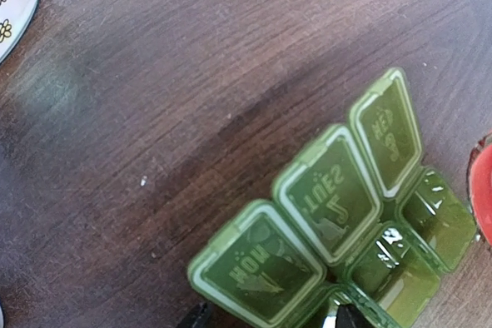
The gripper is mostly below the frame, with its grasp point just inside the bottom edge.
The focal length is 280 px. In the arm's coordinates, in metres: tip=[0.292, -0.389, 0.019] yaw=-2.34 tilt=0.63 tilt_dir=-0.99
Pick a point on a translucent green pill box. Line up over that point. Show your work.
Translucent green pill box: at (364, 226)
Going straight down, the gripper lands at: (276, 318)
Gap right in the picture ≈ 0.027 m
Gap up in the picture ≈ 0.034 m
Picture right, in the arm's axes = (cos(yaw), sin(yaw)) = (cos(-2.34), sin(-2.34)) = (-0.696, -0.718)
Picture up, in the arm's axes = (-sin(yaw), cos(yaw)) = (0.718, -0.696)
Move = gap right × picture right + gap up × picture up = 0.027 × (-0.696, -0.718) + 0.034 × (0.718, -0.696) = (0.006, -0.043) m
Goal = tip + move = (0.292, -0.389) + (0.006, -0.043) = (0.298, -0.432) m
Length of the move = √(0.006² + (-0.043)²) = 0.043 m
Lined up before the move (within 0.02 m)? 0.043 ≥ 0.02, so no
